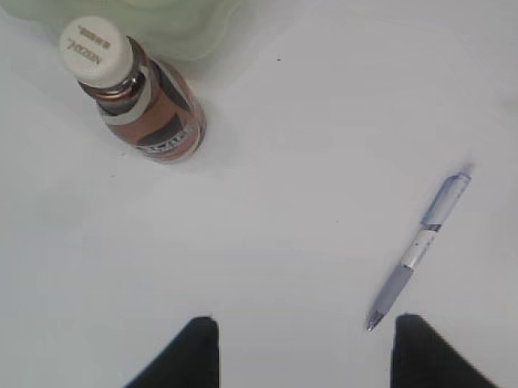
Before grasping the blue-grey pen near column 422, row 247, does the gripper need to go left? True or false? False
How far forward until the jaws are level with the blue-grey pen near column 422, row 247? Estimated 27 cm.
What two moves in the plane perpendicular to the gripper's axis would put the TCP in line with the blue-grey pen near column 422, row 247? Go 9 cm to the right and 10 cm down.
